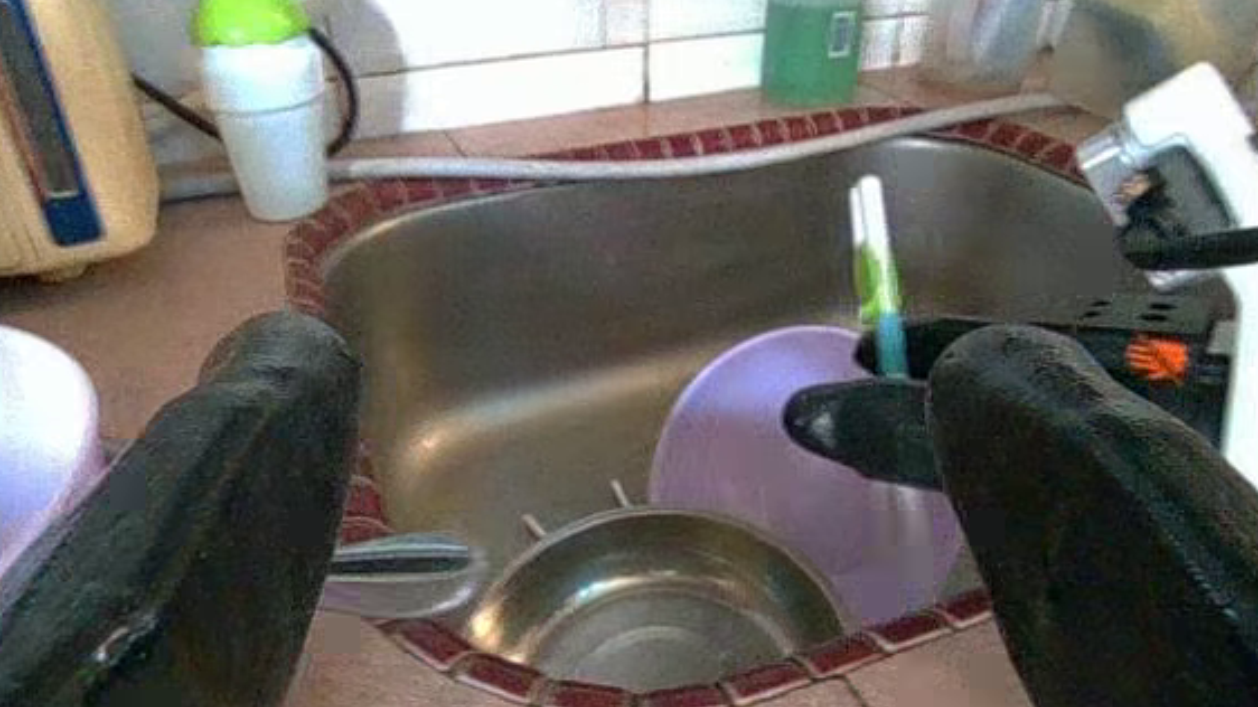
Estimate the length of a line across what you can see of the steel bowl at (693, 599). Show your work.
Real size ≈ 14.7 cm
Edges: (482, 599), (833, 599)
Apparent size = 833 − 482 = 351 px
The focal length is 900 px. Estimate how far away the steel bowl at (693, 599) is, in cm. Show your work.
Distance = focal length × real size / apparent size = 900 × 14.7 / 351 = 37.7 cm
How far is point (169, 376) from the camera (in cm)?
32.0
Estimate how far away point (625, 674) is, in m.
0.361
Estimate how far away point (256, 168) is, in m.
0.414
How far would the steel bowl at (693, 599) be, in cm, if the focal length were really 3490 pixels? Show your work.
Distance = focal length × real size / apparent size = 3490 × 14.7 / 351 = 146.2 cm
